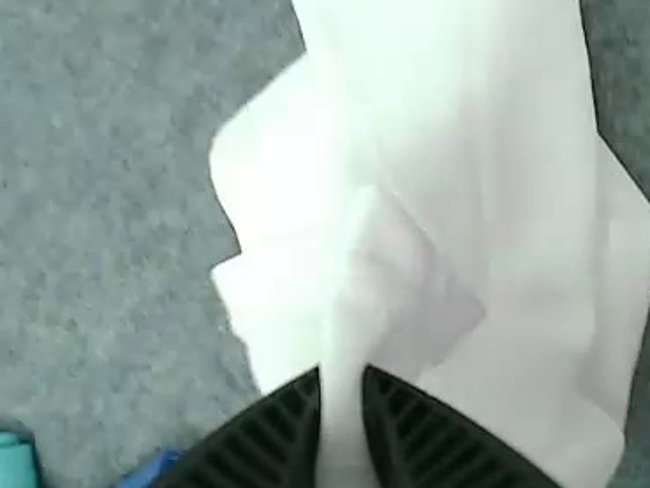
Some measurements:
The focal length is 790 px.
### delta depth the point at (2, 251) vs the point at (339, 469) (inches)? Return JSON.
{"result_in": 10.4}

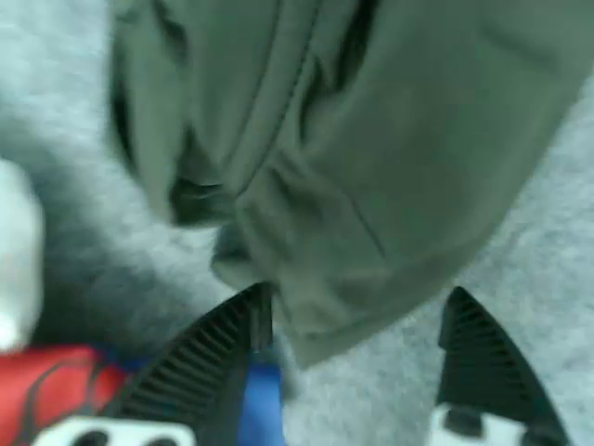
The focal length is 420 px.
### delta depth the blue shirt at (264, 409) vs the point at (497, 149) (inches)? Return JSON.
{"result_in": 1.0}

